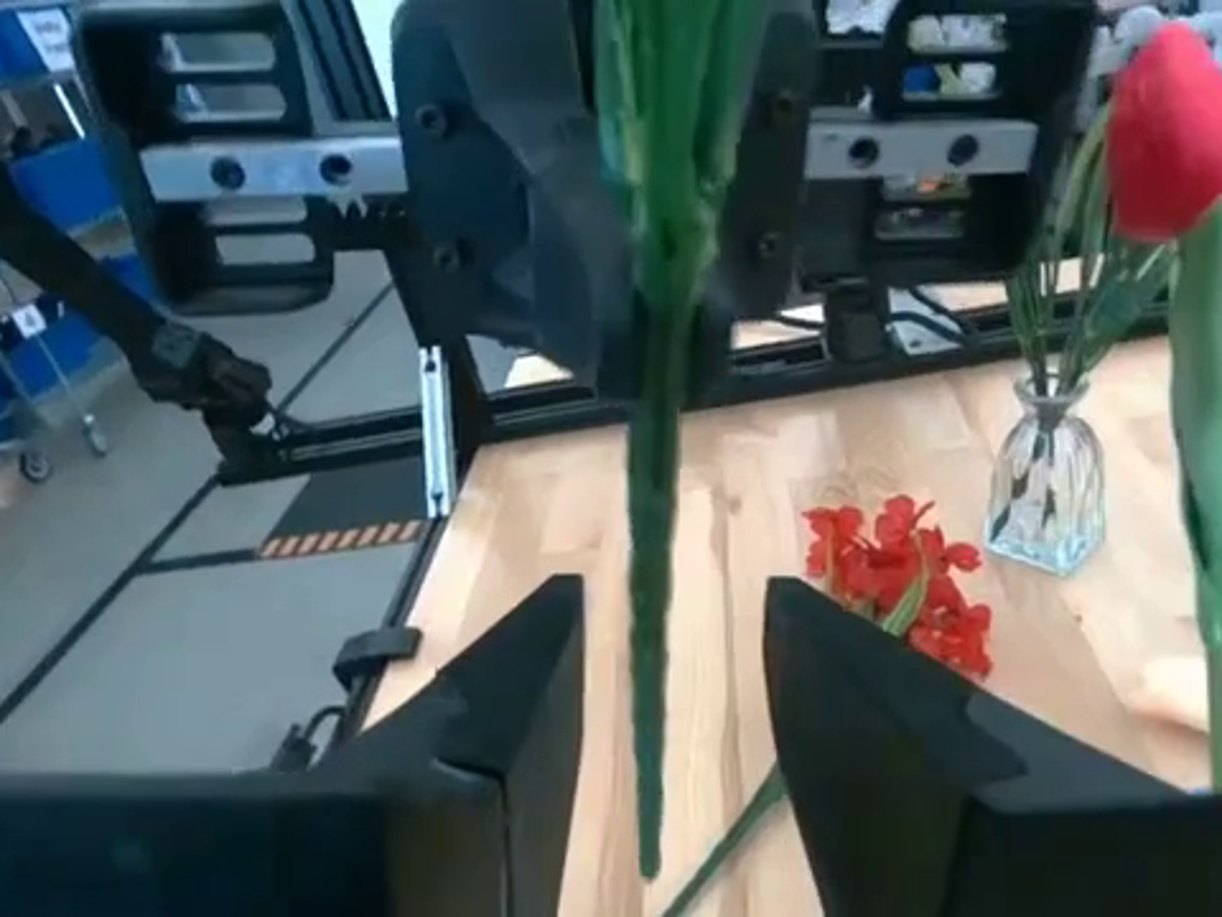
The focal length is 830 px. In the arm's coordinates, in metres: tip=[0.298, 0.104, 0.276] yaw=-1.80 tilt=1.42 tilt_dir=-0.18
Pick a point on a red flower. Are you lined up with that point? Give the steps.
Red flower: pixel (1177, 123)
Where the gripper would land if it went straight down: (683, 604)
Offset right in the picture ≈ 0.121 m
Offset up in the picture ≈ 0.103 m
Picture right, in the arm's axes = (cos(yaw), sin(yaw)) = (cos(-1.80), sin(-1.80)) = (-0.227, -0.974)
Picture up, in the arm's axes = (-sin(yaw), cos(yaw)) = (0.974, -0.227)
Move = offset right × picture right + offset up × picture up = 0.121 × (-0.227, -0.974) + 0.103 × (0.974, -0.227) = (0.073, -0.141) m
New position = tip + move = (0.298, 0.104) + (0.073, -0.141) = (0.371, -0.037) m
Distance to move = √(0.073² + (-0.141)²) = 0.159 m
Lined up (within 0.02 m)? 0.159 ≥ 0.02, so no
